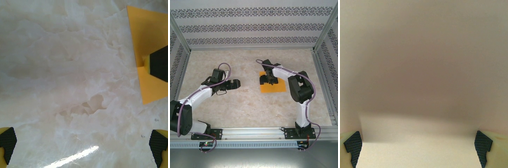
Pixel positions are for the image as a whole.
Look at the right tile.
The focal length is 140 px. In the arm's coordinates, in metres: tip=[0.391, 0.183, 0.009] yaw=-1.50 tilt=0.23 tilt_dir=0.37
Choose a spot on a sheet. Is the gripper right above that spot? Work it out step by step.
Sheet: at (417, 63)
Going straight down, the gripper lands at: (418, 136)
Gap right in the image ≈ 0.000 m
Gap up in the image ≈ 0.050 m
Image right, in the arm's axes = (cos(yaw), sin(yaw)) = (cos(-1.50), sin(-1.50)) = (0.071, -0.997)
Image up, in the arm's axes = (-sin(yaw), cos(yaw)) = (0.997, 0.071)
Move = gap right · image right + gap up · image up = 0.000 · (0.071, -0.997) + 0.050 · (0.997, 0.071) = (0.050, 0.004) m
Goal = tip + move = (0.391, 0.183) + (0.050, 0.004) = (0.441, 0.187) m
Distance to move = √(0.050² + 0.004²) = 0.050 m
Lined up (within 0.02 m)? 0.050 ≥ 0.02, so no
